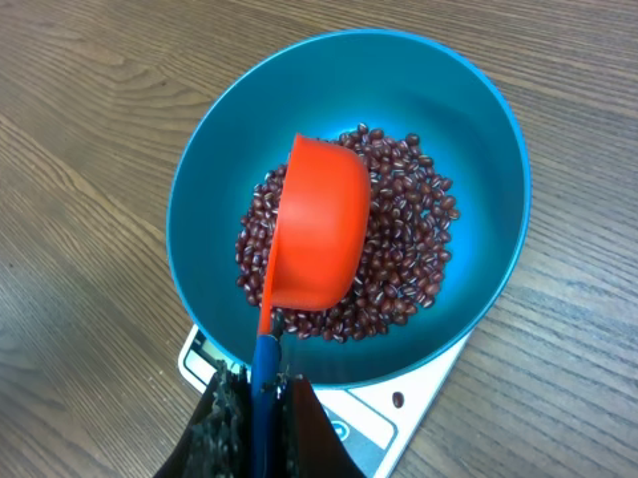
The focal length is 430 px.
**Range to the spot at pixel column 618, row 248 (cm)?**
~24.7 cm

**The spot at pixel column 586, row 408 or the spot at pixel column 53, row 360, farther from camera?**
the spot at pixel column 53, row 360

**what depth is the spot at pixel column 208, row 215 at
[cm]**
~24.4 cm

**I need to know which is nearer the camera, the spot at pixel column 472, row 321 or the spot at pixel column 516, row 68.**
the spot at pixel column 472, row 321

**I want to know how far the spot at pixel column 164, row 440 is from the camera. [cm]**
~30.1 cm

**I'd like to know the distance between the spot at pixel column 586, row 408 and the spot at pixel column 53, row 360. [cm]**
~38.4 cm

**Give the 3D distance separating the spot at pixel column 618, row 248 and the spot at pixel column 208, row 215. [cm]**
~22.4 cm

